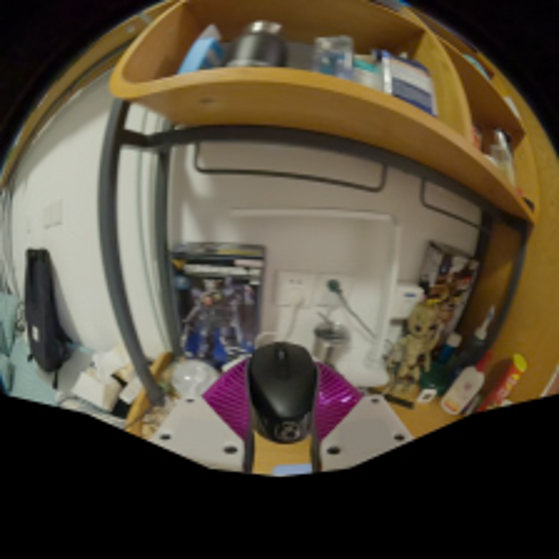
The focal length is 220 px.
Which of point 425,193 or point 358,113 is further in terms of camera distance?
point 425,193

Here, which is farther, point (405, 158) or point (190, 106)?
point (405, 158)

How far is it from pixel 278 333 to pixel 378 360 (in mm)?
283

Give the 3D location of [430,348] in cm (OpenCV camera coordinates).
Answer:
(47.6, 21.9, 54.2)

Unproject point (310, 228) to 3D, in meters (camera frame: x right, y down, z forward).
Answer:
(0.066, -0.109, 0.460)

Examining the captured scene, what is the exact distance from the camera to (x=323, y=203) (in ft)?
1.44

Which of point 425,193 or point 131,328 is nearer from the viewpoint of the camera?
point 131,328

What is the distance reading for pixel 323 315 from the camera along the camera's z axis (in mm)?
540

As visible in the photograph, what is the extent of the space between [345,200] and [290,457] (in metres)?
0.54

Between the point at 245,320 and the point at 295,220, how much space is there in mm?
236

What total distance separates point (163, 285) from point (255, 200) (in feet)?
0.92

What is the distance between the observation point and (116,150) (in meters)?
0.18

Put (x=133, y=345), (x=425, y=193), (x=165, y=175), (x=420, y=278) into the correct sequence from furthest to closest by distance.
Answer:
1. (x=420, y=278)
2. (x=425, y=193)
3. (x=165, y=175)
4. (x=133, y=345)

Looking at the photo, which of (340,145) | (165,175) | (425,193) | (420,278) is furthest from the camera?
(420,278)

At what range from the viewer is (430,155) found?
0.22m

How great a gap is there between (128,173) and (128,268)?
0.810ft

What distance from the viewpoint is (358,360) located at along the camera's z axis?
557 mm

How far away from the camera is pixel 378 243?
477 millimetres

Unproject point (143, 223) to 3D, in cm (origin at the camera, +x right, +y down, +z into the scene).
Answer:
(-32.0, -13.0, 42.8)

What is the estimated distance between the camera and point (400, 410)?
1.324 ft

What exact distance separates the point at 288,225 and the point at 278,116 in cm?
25.9

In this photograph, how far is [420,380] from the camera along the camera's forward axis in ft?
1.52

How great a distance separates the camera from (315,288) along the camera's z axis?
0.51 metres
